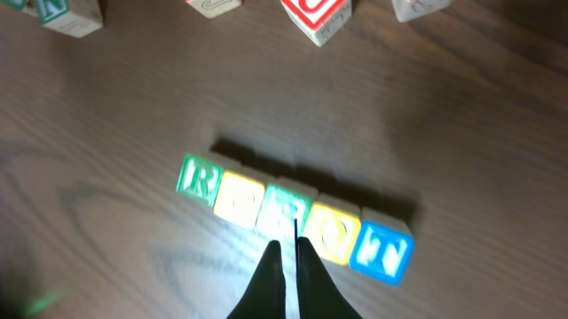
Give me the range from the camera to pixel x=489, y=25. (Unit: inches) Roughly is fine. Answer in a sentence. Pixel x=489, y=25 sits about 7 inches away.
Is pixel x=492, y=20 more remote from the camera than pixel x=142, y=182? No.
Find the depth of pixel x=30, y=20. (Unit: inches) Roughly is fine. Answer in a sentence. It's about 10 inches away.
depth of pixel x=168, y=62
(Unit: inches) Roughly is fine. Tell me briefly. Approximately 9 inches.
